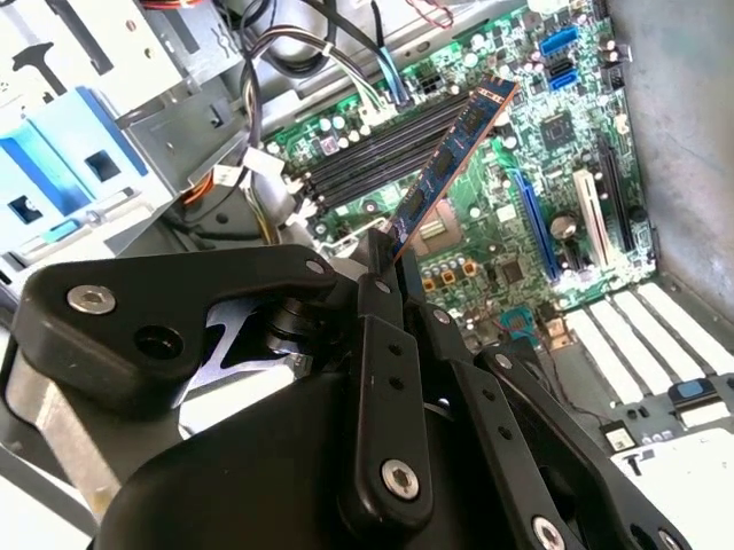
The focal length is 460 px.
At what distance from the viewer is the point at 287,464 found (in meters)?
0.065

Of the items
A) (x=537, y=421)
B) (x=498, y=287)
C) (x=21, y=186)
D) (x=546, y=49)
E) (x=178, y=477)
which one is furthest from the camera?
(x=498, y=287)

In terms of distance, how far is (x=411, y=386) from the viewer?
0.083 m

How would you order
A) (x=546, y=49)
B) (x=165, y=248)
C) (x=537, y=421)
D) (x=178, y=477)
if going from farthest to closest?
(x=165, y=248) → (x=546, y=49) → (x=537, y=421) → (x=178, y=477)

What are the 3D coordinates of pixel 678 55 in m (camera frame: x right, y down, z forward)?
(0.170, -0.119, 0.245)

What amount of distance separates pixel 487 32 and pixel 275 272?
0.880ft

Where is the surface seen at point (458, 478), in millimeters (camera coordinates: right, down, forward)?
(15, 34, 76)

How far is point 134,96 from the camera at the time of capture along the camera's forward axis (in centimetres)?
17.9

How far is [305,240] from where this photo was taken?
0.379 metres

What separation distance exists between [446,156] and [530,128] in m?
0.209

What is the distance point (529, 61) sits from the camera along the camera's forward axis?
300 millimetres

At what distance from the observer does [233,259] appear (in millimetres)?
97

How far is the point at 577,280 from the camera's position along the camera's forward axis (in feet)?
1.267

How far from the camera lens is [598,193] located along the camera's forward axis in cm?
34.0

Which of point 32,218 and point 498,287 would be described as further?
point 498,287

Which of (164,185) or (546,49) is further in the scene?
(546,49)

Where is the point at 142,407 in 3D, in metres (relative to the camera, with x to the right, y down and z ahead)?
(-0.033, 0.020, 0.067)

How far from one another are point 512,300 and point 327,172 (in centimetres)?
19.5

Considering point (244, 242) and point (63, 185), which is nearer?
point (63, 185)

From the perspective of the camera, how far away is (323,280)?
10.9cm

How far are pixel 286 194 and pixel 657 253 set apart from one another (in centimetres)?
31.0

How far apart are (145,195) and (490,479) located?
0.611 ft

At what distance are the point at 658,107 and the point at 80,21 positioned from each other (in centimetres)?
31.2
